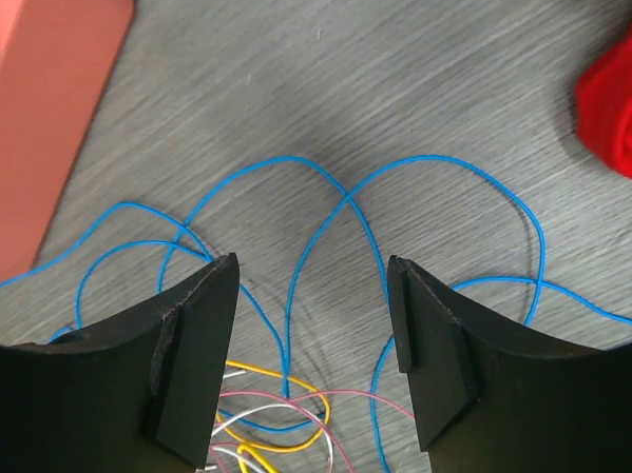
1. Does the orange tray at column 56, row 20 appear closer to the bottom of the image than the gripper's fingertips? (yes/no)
no
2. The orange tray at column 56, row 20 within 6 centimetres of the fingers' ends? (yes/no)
no
